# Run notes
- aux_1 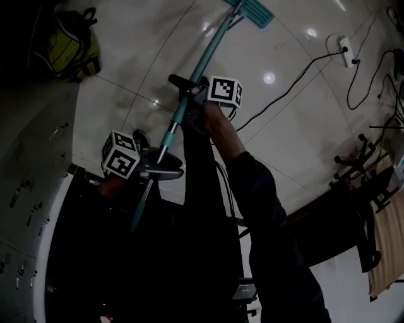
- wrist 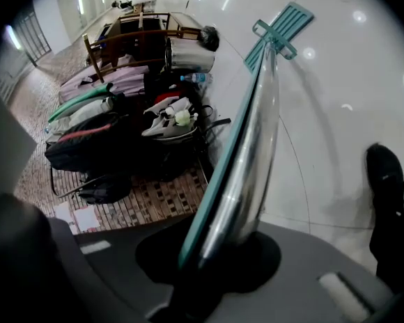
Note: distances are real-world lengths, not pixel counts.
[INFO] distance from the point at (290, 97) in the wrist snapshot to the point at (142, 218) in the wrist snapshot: 1.252 m.
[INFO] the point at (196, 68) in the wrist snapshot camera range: 0.582 m.
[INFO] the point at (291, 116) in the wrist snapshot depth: 0.302 m.
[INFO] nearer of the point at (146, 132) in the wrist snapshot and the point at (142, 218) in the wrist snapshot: The point at (146, 132) in the wrist snapshot.
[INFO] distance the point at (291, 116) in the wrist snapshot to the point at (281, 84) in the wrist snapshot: 0.134 m.
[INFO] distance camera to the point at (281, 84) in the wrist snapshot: 0.290 m.
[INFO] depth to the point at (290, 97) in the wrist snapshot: 0.280 m.
